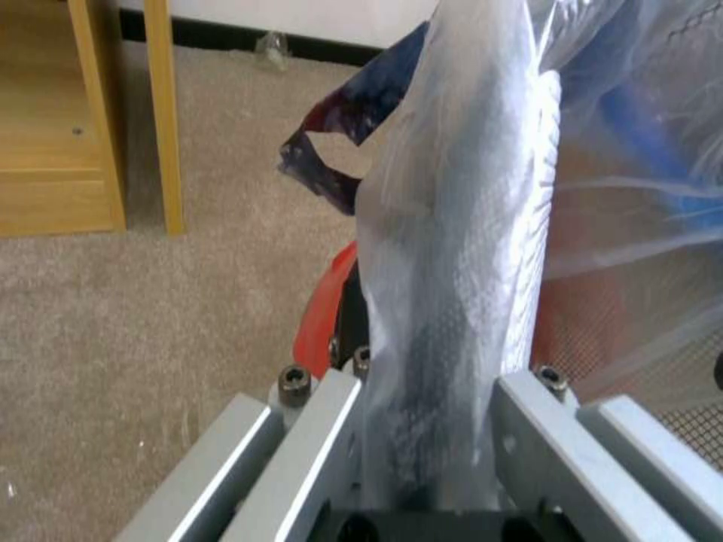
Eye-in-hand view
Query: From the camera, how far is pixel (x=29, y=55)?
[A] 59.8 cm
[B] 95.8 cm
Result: [A] 59.8 cm
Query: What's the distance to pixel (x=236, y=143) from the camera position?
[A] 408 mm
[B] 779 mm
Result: [B] 779 mm
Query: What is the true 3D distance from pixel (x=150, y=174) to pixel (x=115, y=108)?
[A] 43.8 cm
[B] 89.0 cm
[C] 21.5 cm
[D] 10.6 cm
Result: [D] 10.6 cm
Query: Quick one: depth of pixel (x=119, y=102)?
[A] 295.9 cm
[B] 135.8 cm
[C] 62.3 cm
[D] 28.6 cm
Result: [C] 62.3 cm
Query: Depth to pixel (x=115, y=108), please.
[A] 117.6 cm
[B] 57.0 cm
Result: [B] 57.0 cm
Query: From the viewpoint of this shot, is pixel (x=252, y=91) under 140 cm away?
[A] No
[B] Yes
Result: [B] Yes
